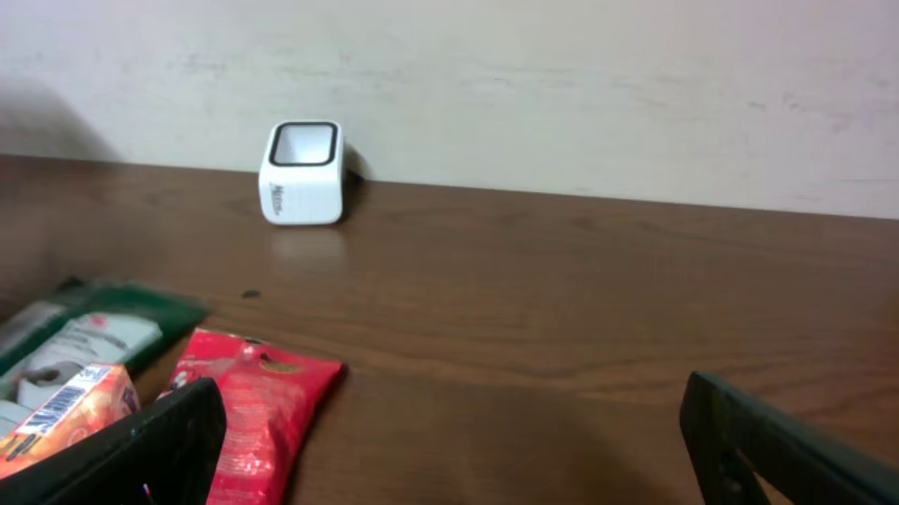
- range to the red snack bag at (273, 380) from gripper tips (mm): 211
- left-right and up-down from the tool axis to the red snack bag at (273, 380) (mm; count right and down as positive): -104, 114
